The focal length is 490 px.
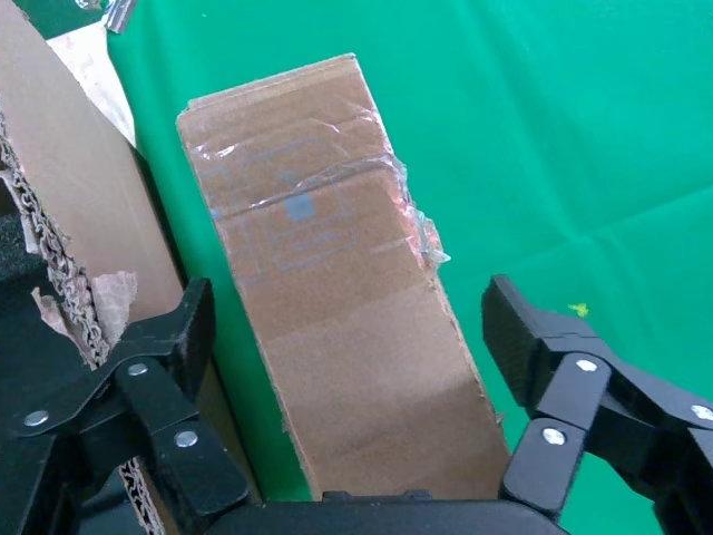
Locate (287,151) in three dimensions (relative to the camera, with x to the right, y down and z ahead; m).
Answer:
(-0.019, -0.031, 0.130)

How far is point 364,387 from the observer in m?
0.13

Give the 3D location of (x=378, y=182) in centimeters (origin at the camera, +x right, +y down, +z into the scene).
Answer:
(0.5, -2.3, 13.2)

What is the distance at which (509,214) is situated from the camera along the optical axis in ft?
1.25

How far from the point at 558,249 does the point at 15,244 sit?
38.1 centimetres

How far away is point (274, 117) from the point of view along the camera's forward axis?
0.425 feet

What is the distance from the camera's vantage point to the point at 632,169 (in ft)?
1.31

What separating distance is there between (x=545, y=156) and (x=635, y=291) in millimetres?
128

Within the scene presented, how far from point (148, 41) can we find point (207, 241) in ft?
0.50

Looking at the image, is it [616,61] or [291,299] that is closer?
[291,299]

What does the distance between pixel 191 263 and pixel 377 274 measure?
0.25 meters

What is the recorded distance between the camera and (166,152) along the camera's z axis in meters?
0.34

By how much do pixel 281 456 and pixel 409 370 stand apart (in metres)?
0.26

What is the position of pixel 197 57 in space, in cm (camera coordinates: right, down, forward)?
(-11.6, -15.4, 34.6)

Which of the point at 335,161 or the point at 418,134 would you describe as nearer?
the point at 335,161

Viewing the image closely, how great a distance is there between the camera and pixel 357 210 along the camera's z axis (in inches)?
5.15

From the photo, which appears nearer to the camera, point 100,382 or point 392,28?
point 100,382

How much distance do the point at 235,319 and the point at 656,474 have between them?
0.28 m

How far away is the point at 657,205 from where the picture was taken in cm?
40.3

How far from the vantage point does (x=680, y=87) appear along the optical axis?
410mm

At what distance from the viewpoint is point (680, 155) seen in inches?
16.06
